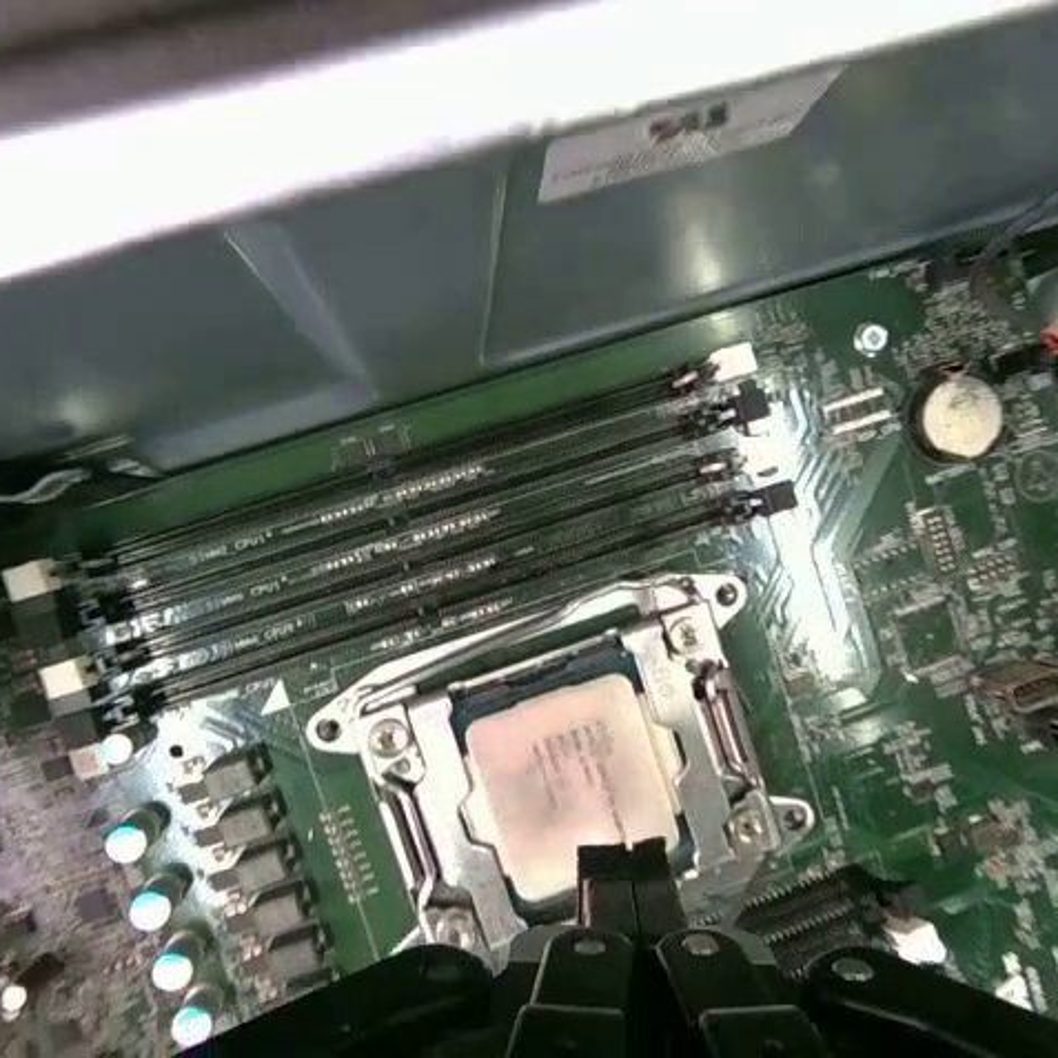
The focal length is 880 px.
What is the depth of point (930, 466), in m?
0.211
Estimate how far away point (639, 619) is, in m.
0.197
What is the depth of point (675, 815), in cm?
19.7
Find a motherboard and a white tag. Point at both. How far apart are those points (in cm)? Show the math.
Motherboard: pixel (744, 586), depth ≈ 20.4 cm
White tag: pixel (695, 131), depth ≈ 8.9 cm
Difference in the image plane ≈ 5.9 cm
Depth difference = 20.4 − 8.9 = 11.5 cm
Straight-line distance = √(difference in the image plane² + depth difference²) = √(5.9² + 11.5²) = 12.9 cm
